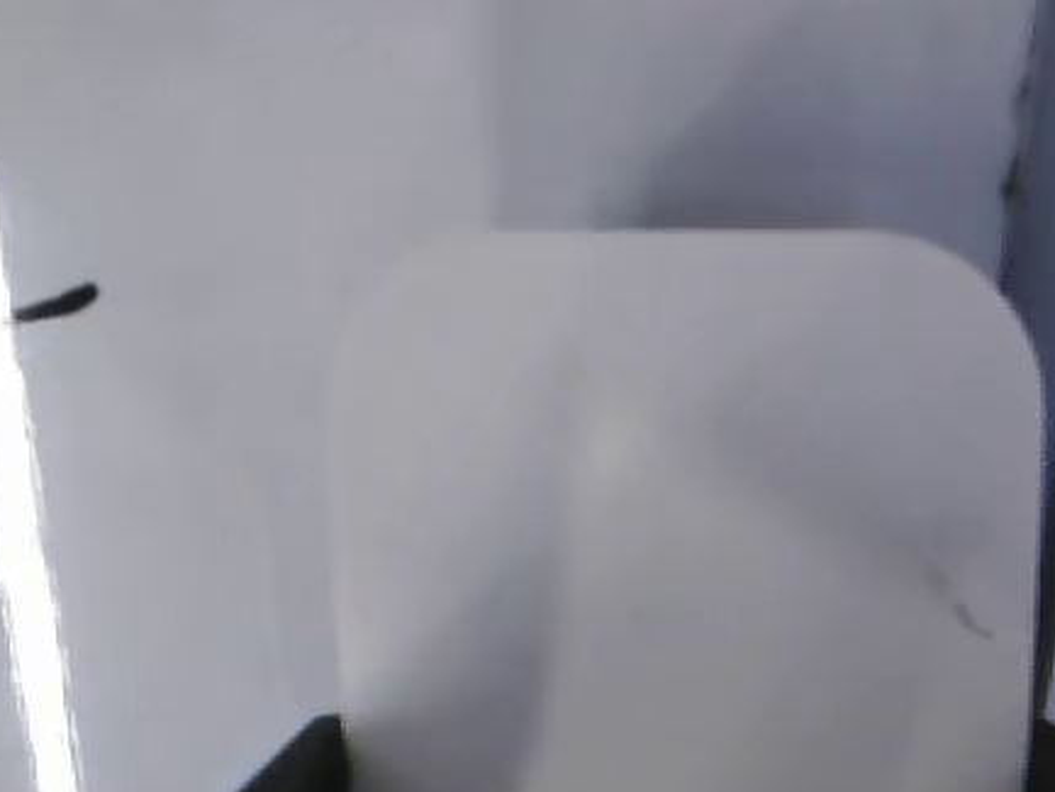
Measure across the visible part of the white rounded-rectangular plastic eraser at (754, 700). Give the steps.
True span ≈ 5.9 cm
Opposite edges: (342, 700), (1029, 700)
Apparent span = 1029 - 342 = 687 px
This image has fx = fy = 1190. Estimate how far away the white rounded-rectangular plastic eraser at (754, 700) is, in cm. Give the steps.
Distance from the camera = focal length * true span / apparent span = 1190 * 5.9 / 687 = 10.2 cm
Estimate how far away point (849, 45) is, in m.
0.13
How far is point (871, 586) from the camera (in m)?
0.10
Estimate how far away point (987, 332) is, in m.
0.10
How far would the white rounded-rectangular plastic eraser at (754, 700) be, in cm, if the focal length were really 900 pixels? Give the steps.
Distance from the camera = focal length * true span / apparent span = 900 * 5.9 / 687 = 7.7 cm
